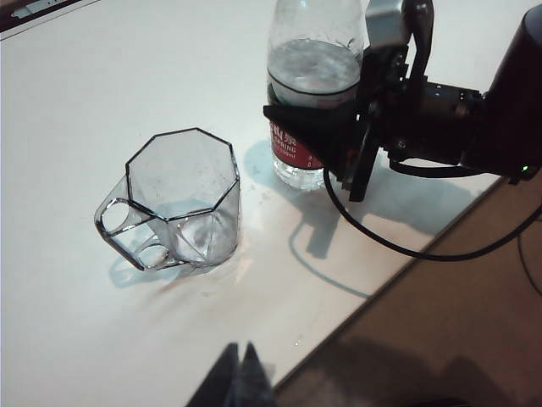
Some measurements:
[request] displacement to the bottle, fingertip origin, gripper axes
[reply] right: 33 mm, then up: 43 mm, then forward: 218 mm
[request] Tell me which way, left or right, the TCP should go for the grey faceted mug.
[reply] left
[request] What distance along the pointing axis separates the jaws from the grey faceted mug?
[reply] ~245 mm
